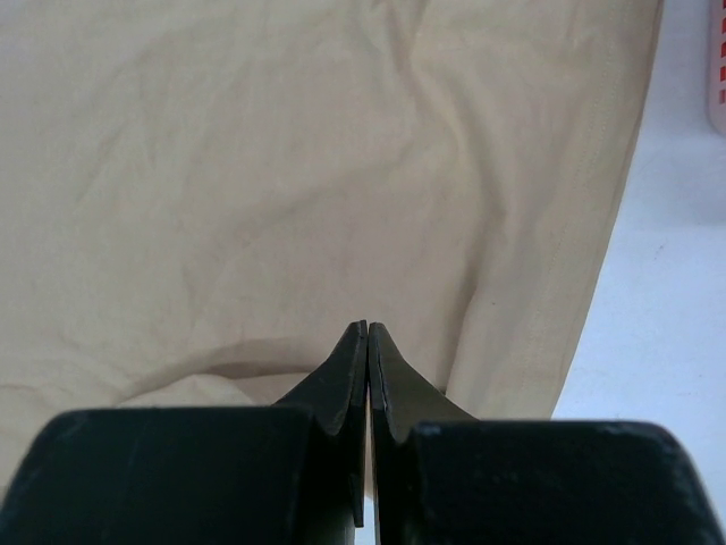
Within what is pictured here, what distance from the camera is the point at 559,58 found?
0.23 metres

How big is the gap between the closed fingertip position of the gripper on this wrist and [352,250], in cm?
10.4

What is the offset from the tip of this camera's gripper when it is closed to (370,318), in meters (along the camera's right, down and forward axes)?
(0.000, 0.004, 0.105)

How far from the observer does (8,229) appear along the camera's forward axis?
0.25 metres

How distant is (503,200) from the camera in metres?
0.24

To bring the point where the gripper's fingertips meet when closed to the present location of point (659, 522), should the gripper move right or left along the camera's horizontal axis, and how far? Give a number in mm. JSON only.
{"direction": "right", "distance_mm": 20}

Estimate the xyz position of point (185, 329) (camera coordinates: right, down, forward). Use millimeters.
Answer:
(-108, 29, 256)

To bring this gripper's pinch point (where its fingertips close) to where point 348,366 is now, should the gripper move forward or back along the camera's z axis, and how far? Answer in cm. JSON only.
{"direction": "back", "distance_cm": 4.7}

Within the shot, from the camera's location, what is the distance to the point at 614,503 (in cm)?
3.0

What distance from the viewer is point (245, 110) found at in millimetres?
233

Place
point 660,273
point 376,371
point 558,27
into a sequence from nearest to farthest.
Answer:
point 376,371, point 558,27, point 660,273

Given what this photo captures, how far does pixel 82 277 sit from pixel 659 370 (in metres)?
0.34

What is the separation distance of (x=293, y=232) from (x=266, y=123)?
0.193ft

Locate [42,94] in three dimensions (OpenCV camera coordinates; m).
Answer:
(-0.174, -0.097, 0.232)

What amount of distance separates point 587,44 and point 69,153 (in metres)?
0.28

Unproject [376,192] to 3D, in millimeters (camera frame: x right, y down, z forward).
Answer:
(2, -47, 241)

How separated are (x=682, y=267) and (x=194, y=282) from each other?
0.899 ft

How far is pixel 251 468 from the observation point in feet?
0.10

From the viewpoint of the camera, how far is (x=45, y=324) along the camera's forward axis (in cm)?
25.7

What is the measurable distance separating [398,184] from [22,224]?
211mm

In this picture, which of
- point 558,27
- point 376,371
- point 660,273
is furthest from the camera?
point 660,273

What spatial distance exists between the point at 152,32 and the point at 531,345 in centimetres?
26.4

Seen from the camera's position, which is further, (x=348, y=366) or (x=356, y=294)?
(x=356, y=294)

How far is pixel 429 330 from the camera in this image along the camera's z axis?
25.5 centimetres

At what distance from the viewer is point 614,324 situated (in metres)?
0.25

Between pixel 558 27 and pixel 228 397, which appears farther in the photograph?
pixel 228 397

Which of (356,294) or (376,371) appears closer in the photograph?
(376,371)
